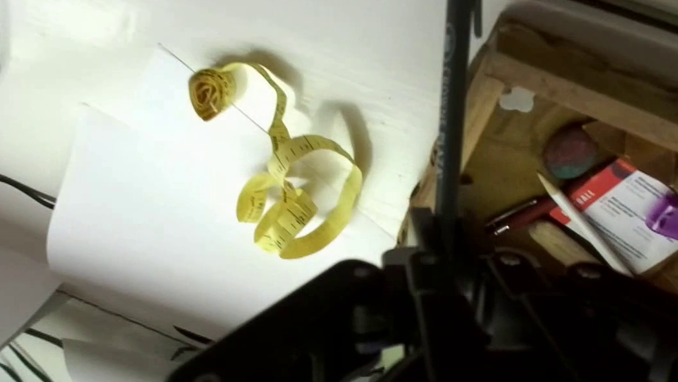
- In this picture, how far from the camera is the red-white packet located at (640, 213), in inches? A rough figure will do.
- Depth: 13 in.
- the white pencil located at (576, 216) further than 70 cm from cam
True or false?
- false
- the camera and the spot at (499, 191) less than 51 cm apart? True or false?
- true
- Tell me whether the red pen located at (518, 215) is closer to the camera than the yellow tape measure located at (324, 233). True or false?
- true
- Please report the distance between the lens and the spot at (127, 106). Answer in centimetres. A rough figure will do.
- Its depth is about 42 cm.
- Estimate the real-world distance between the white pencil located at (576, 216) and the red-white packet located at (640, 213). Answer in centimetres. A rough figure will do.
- Roughly 4 cm in a straight line.
